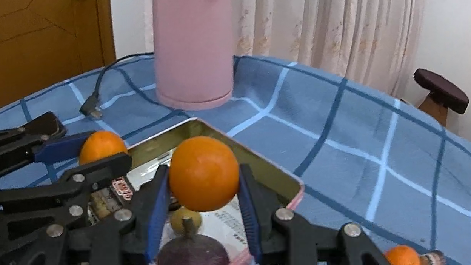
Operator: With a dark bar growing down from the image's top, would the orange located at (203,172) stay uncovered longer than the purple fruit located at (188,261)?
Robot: no
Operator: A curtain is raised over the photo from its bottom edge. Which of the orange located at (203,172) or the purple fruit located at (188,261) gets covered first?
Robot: the purple fruit
